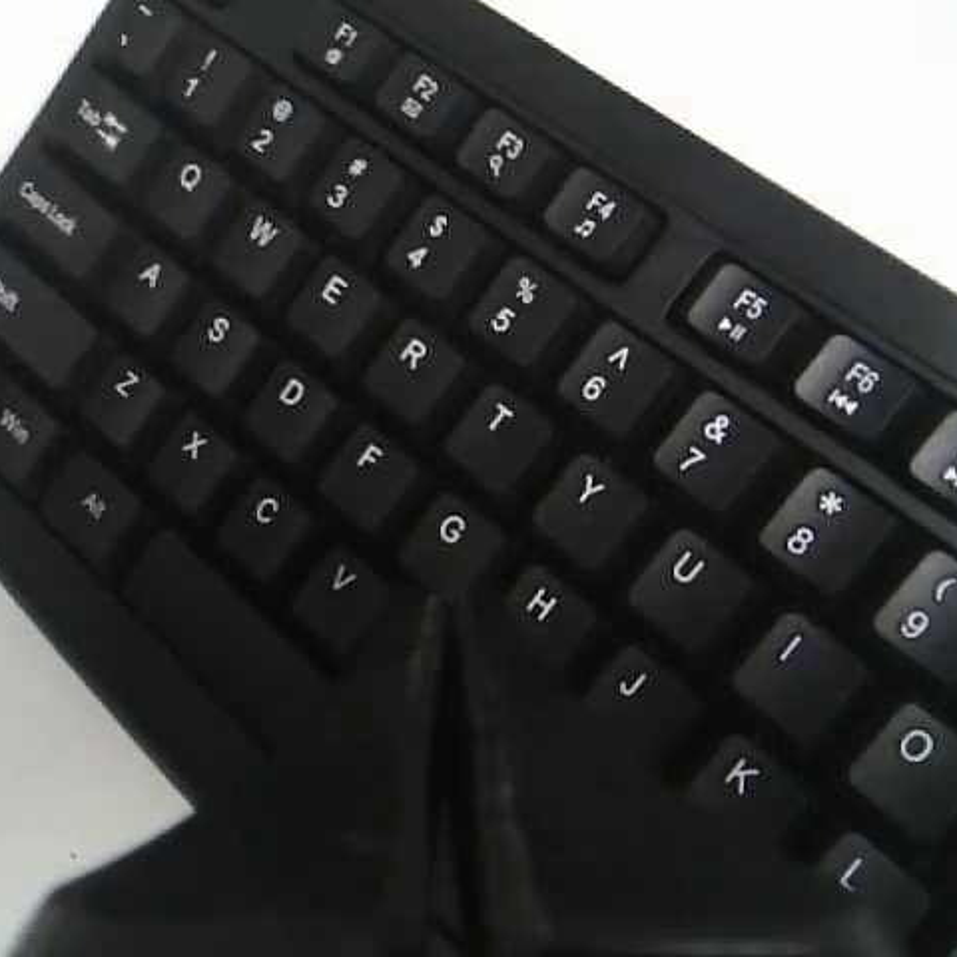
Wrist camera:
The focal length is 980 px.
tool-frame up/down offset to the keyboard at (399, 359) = Up 3 centimetres
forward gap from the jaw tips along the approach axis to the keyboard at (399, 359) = 6 centimetres
